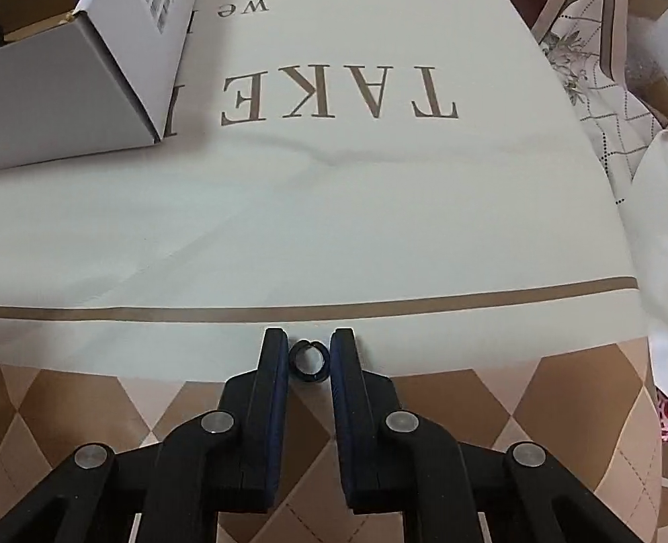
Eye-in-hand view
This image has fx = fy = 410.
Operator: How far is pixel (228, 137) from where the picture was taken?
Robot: approx. 0.150 m
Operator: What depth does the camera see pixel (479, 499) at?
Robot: approx. 0.066 m
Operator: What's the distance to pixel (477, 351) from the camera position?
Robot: approx. 0.130 m
